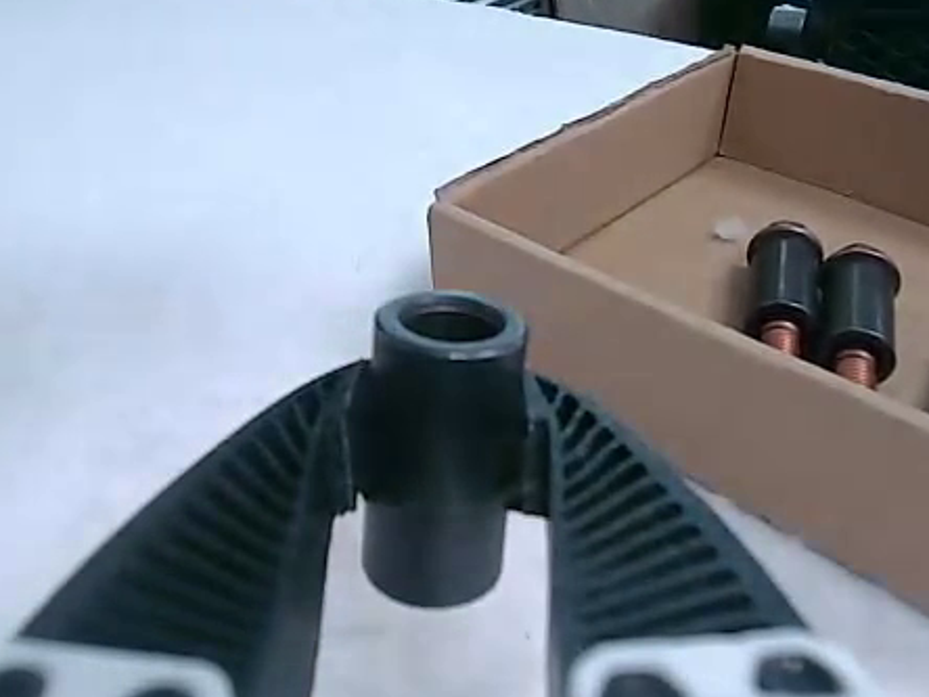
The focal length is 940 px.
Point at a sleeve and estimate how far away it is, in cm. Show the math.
Pixel: (446, 430)
Edge pixels: (439, 291), (458, 606)
Apparent span = sqrt((458 - 439)**2 + (606 - 291)**2) = 316 px
True span ~ 4.2 cm
Distance = focal length * true span / apparent span = 940 * 4.2 / 316 = 12.5 cm
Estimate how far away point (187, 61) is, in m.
0.49
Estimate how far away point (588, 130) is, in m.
0.30
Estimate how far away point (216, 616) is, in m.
0.08
